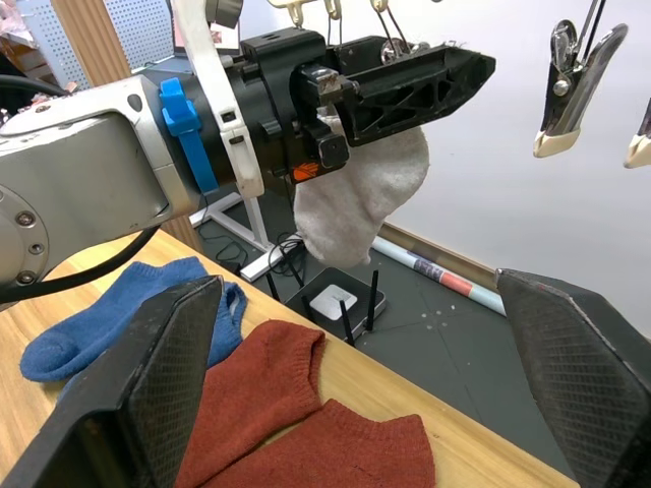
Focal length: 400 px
Measured from the camera, the farther of the grey sock at (361, 198) and the point at (211, 110) is the grey sock at (361, 198).
Measured from the camera, the farther of the point at (279, 353) and the point at (623, 400) is the point at (279, 353).
Measured from the camera, the farther of the point at (210, 473) and the point at (302, 77) is the point at (210, 473).
Measured from the camera, the farther of the point at (343, 438) and the point at (167, 103) is the point at (343, 438).
The distance separating the grey sock at (361, 198) and the point at (302, 77) is roughly 74 millimeters.
The 3D distance between the point at (623, 400) and the point at (167, 103) comes to 155 millimeters.
